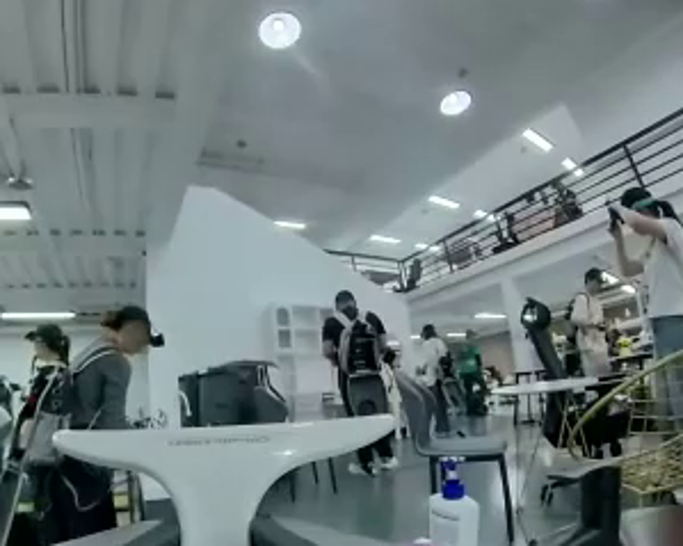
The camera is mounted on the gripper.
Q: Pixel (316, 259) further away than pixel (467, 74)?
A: no
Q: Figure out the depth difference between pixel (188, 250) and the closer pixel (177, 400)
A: 0.72 meters
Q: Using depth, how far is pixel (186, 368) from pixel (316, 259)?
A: 2.43 meters
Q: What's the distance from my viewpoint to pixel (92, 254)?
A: 3.02 meters
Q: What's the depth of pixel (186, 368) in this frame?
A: 2.90 meters
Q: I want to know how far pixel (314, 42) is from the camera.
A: 4.52 meters
